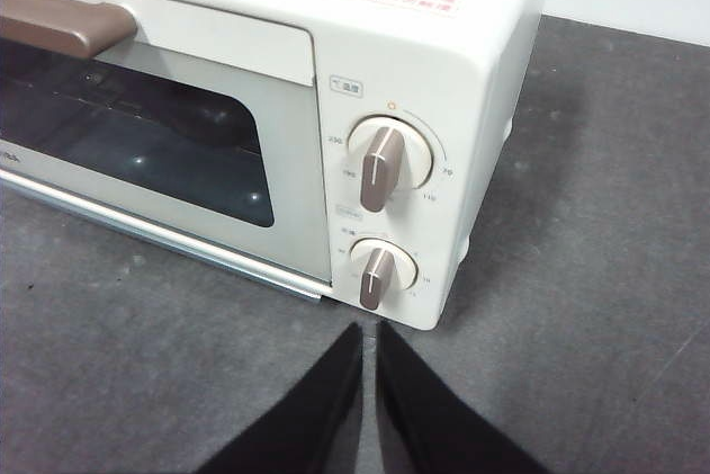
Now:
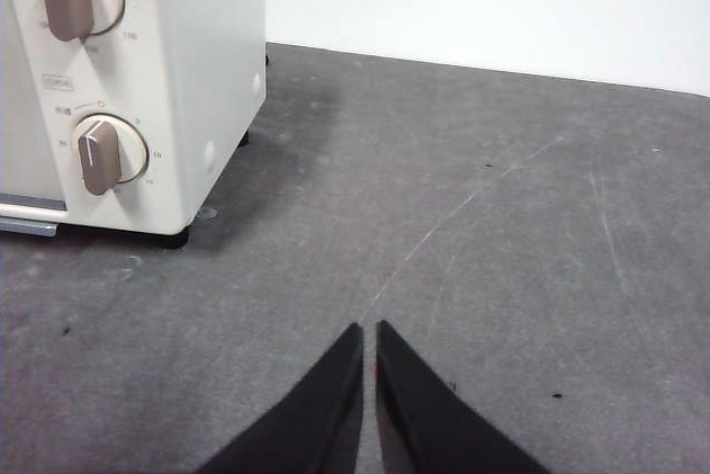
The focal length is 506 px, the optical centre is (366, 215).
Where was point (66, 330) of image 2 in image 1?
hidden
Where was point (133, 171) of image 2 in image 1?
[400, 286]
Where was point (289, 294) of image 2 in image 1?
[525, 405]
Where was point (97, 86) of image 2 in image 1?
[385, 223]
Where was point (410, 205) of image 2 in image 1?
[664, 295]
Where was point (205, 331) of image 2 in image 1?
hidden
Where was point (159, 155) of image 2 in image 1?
[427, 280]
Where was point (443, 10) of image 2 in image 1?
out of view
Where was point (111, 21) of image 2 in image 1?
[415, 185]
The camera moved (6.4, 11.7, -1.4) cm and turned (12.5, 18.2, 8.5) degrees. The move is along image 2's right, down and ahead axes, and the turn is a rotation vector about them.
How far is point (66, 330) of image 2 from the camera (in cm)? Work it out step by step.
In image 1: hidden, so can't triangulate
Depth by eye ≈ 25.4 cm
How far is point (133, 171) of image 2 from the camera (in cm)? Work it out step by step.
In image 1: (400, 286)
Lens distortion: small
Without the rotation = (400, 286) rotated by (-12.5, -18.2, -8.5) degrees = (254, 414)
Shift in y = 414 − 171 = 243 px
Pixels from centre = 414 − 215 = 199 px
Depth = (focal length × move down − pixels from centre × move ahead) / shift = (506 × 11.7 − 199 × (-1.4)) / 243 = (5920.2 − (-278.6)) / 243 = 6198.8 / 243 = 25.5 cm
